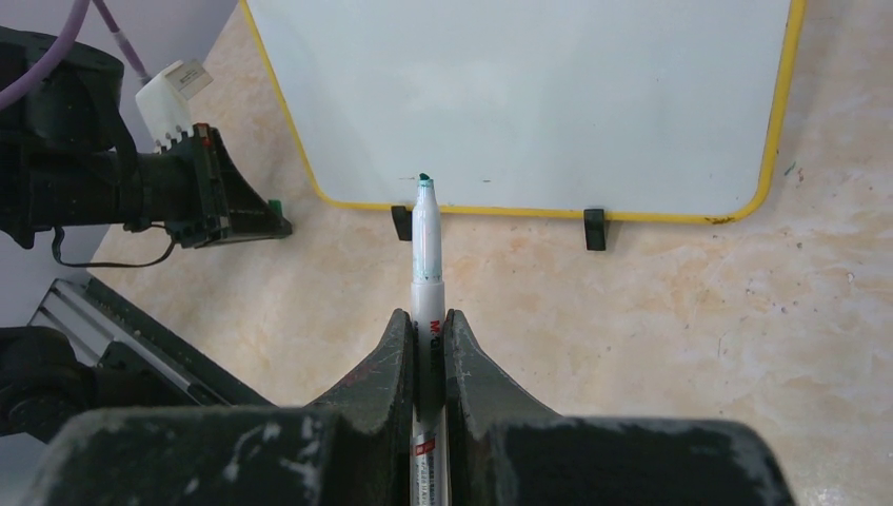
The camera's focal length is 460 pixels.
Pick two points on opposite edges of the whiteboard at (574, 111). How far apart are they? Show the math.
Real span ≈ 34.3 cm
Edge pixels: (286, 111), (782, 111)
Apparent span = 782 − 286 = 496 px
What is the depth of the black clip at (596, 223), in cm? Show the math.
Real span ≈ 2.9 cm
Edge pixels: (596, 209), (596, 250)
Apparent span = 250 − 209 = 41 px
Depth = focal length × real span ÷ apparent span = 460 × 2.9 ÷ 41 = 32.5 cm
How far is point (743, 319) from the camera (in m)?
0.28
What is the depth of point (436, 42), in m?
0.29
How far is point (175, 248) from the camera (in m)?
0.56
